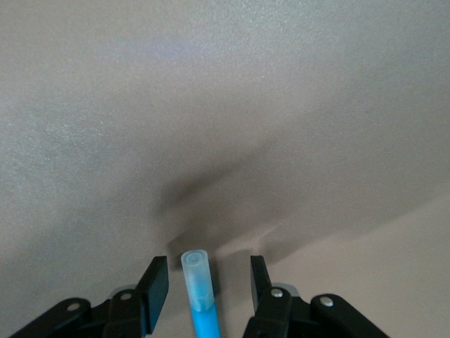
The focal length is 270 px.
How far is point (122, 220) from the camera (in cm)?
15.5
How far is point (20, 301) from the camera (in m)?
0.17
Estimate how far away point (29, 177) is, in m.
0.14
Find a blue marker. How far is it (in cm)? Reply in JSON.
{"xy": [194, 260], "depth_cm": 15.8}
